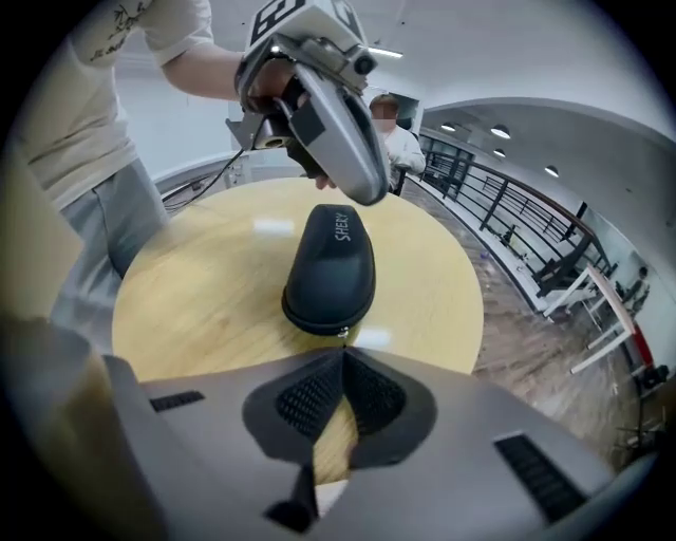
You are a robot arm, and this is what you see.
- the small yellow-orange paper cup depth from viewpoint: can't see any small yellow-orange paper cup
